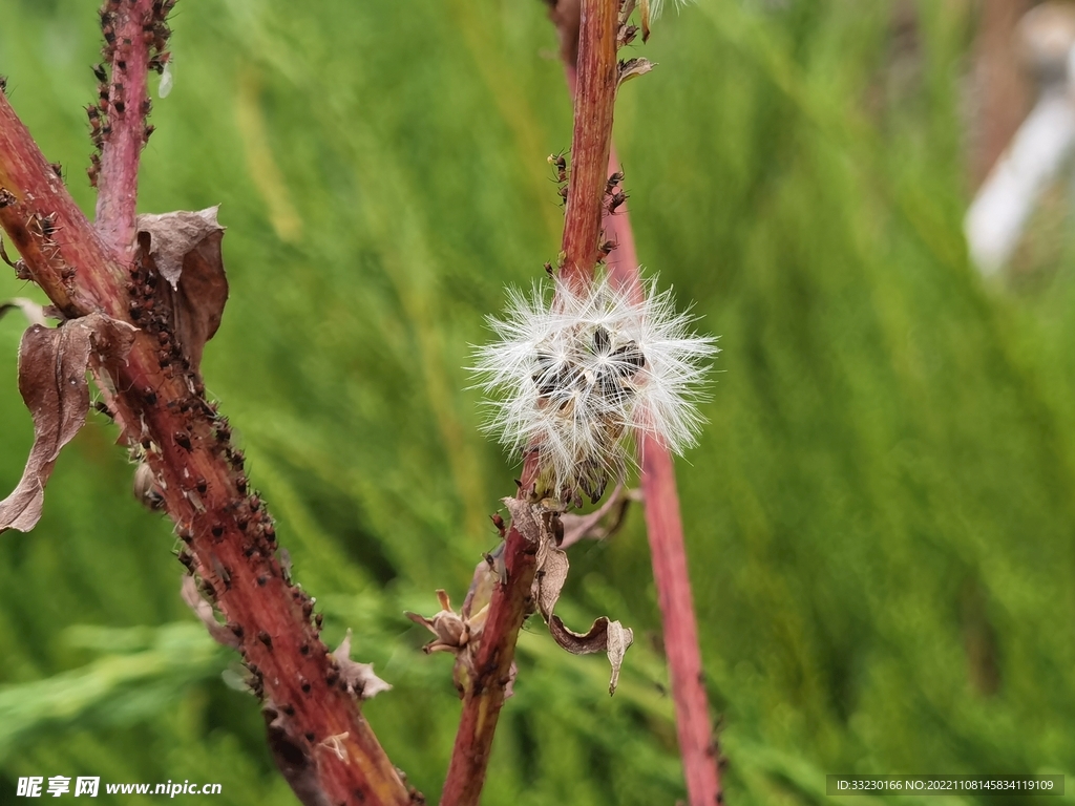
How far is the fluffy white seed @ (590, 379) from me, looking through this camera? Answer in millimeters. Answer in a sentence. It's roughly 131mm from the lens.
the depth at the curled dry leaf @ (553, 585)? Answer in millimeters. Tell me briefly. Approximately 117mm.
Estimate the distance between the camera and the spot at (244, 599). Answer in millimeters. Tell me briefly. Roughly 126mm.
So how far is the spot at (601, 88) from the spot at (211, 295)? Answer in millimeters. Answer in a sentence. I'd say 40mm.
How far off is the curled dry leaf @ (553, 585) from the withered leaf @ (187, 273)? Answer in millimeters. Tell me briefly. Somewhere around 43mm.
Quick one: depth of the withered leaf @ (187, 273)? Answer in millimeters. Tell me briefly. Around 130mm.
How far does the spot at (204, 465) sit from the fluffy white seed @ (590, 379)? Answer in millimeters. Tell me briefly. Approximately 34mm.
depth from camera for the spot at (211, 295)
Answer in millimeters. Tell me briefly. Maybe 131mm.
